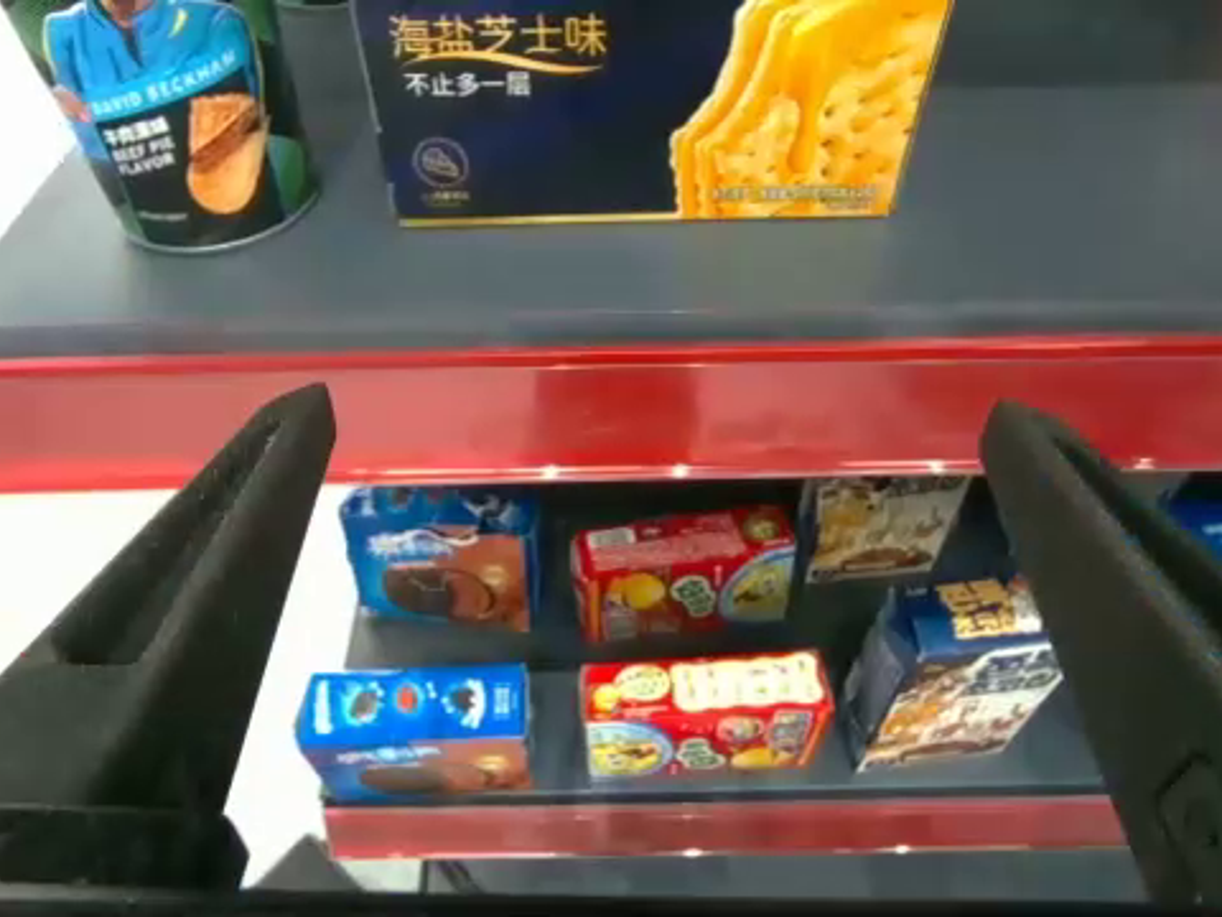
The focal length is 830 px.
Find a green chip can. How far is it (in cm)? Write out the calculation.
Pixel: (184, 115)
Edge pixels: (75, 135), (289, 78)
Size in pixels = √((289 - 75)² + (135 - 78)²) = 221 px
Actual size ≈ 6.6 cm
Depth = focal length × actual size / size in pixels = 830 × 6.6 / 221 = 24.8 cm
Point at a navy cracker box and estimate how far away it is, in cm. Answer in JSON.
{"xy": [653, 103], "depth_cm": 25.8}
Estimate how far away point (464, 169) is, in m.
0.271
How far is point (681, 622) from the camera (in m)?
0.637
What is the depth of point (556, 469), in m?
0.261
